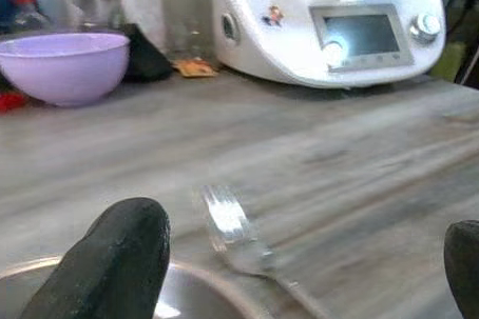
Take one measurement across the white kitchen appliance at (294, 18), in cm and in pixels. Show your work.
Physical size ≈ 30.4 cm
Edges: (213, 18), (443, 18)
Size in the image = 443 - 213 = 230 px
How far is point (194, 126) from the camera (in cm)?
43.3
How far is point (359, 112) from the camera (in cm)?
47.5
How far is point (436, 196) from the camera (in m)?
0.312
